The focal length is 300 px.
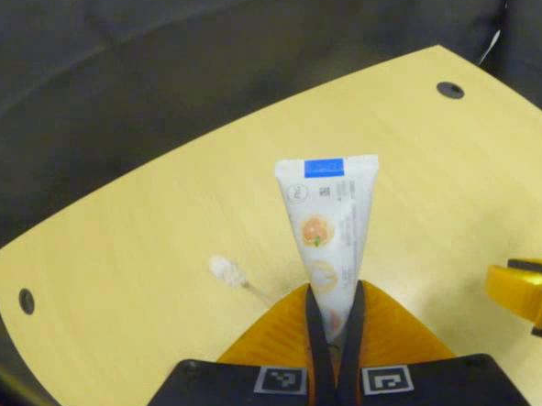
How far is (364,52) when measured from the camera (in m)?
0.51

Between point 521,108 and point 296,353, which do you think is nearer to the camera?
point 296,353

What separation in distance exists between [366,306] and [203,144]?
40.1 cm

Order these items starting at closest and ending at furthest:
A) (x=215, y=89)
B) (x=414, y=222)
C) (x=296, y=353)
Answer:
(x=296, y=353), (x=414, y=222), (x=215, y=89)

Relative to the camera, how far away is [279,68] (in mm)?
492

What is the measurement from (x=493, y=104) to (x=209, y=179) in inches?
20.88

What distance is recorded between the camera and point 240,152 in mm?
431

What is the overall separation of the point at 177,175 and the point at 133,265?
166 millimetres

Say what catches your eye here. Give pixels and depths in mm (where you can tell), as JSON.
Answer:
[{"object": "counter", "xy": [160, 255], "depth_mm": 355}, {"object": "toothbrush", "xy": [229, 272]}, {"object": "toothpaste", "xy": [326, 228], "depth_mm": 111}]

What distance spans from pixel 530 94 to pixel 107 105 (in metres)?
1.14

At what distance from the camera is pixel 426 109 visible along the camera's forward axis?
417 millimetres

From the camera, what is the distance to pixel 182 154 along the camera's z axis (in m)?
0.45

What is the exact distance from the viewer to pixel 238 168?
413mm

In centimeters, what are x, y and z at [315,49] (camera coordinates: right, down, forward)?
(7.3, -33.2, 47.7)

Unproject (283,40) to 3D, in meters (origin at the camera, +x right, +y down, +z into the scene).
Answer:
(0.010, -0.326, 0.445)

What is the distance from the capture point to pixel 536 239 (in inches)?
10.24

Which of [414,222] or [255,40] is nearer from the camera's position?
[414,222]

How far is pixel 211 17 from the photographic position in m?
0.37
